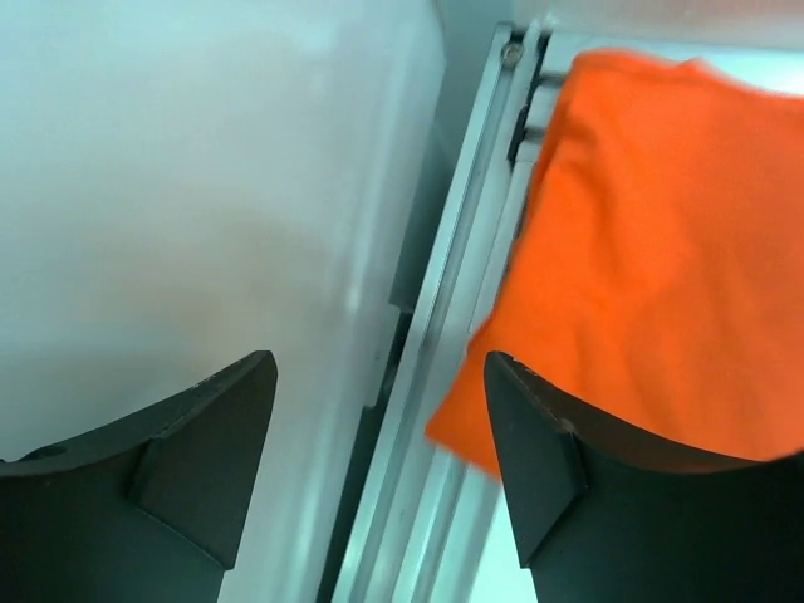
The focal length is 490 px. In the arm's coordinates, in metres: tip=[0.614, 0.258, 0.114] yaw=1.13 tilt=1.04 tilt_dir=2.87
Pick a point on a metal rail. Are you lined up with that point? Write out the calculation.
Metal rail: pixel (465, 251)
Spot straight below the gripper: (444, 368)
Error right in the image ≈ 0.013 m
Error up in the image ≈ 0.061 m
Image right, in the arm's axes = (cos(yaw), sin(yaw)) = (cos(1.13), sin(1.13)) = (0.427, 0.904)
Image up, in the arm's axes = (-sin(yaw), cos(yaw)) = (-0.904, 0.427)
Move = error right · image right + error up · image up = 0.013 · (0.427, 0.904) + 0.061 · (-0.904, 0.427) = (-0.050, 0.038) m
Goal = tip + move = (0.614, 0.258) + (-0.050, 0.038) = (0.564, 0.296) m
Length of the move = √((-0.050)² + 0.038²) = 0.063 m
Lined up (within 0.02 m)? 0.063 ≥ 0.02, so no
